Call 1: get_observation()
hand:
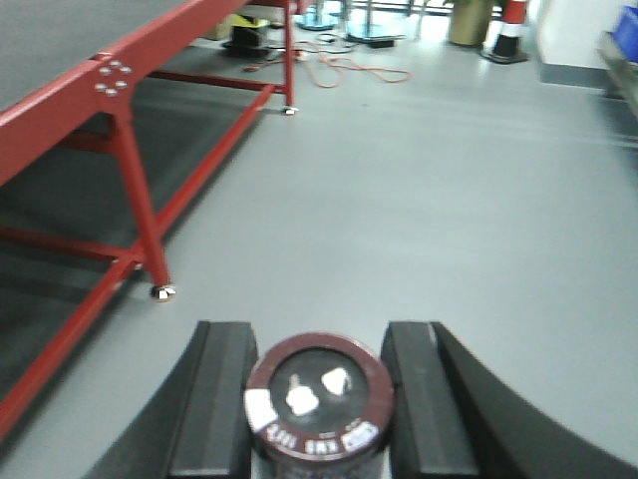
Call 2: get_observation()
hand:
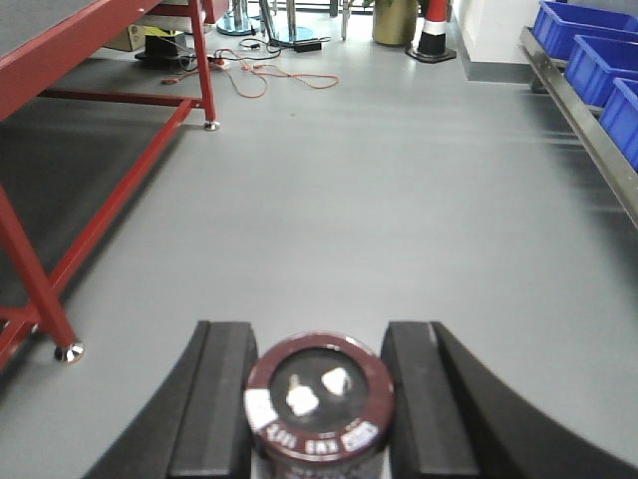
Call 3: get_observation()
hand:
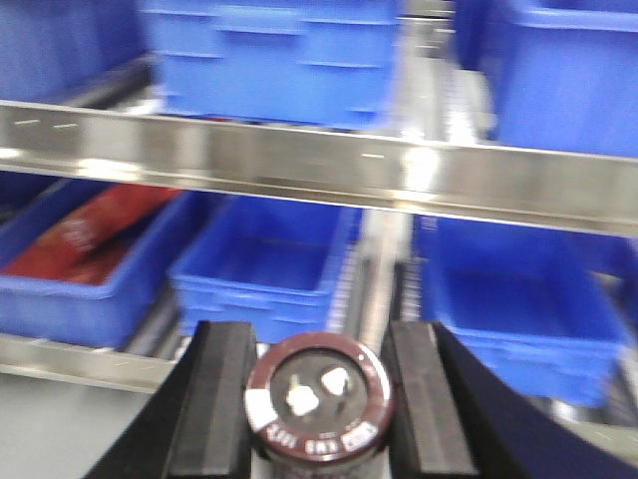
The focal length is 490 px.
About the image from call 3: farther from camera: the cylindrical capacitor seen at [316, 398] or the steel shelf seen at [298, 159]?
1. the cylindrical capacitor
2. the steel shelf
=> 2
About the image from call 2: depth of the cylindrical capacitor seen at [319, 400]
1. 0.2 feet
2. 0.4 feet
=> 2
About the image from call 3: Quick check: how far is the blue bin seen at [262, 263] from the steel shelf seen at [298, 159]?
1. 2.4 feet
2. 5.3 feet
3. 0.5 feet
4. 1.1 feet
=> 1
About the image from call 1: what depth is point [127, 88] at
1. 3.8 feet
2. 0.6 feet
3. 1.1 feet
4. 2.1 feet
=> 1
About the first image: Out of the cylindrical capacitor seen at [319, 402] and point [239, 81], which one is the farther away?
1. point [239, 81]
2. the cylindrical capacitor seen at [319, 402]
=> 1
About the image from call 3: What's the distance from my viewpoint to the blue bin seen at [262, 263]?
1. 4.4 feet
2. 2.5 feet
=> 1
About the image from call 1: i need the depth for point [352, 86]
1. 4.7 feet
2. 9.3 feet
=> 2
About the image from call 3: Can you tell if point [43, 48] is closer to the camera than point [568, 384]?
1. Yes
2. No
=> 1
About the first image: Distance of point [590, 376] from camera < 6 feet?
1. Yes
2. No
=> 1
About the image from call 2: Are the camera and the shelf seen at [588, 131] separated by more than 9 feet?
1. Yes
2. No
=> 2
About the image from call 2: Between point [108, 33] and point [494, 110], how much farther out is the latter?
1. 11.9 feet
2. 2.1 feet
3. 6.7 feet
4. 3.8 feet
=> 4
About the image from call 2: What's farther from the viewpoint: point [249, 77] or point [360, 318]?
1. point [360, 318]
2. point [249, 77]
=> 2
